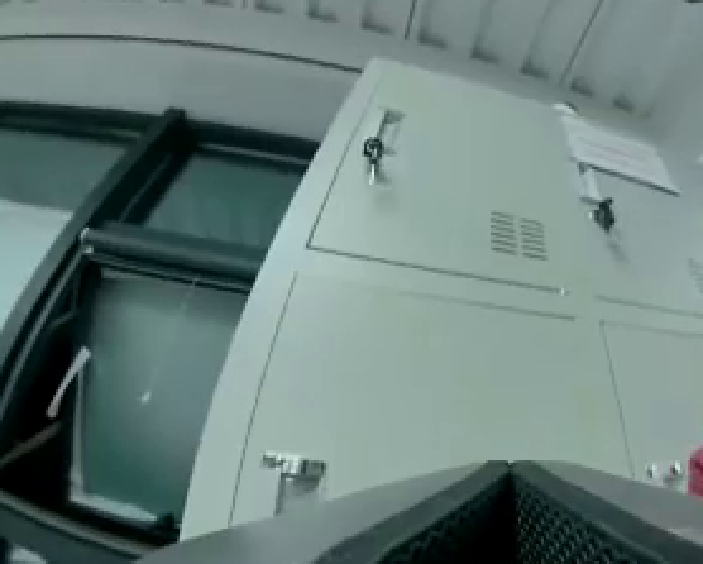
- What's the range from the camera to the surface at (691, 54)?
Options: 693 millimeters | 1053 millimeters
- 1053 millimeters
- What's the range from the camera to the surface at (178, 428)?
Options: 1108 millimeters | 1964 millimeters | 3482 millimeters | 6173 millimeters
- 1108 millimeters
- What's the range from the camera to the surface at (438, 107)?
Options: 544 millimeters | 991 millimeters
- 544 millimeters
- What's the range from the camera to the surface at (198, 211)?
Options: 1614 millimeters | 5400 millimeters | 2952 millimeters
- 1614 millimeters
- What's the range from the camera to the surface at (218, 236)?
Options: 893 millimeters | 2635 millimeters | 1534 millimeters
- 1534 millimeters
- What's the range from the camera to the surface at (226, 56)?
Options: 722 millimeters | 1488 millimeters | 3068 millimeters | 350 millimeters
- 1488 millimeters
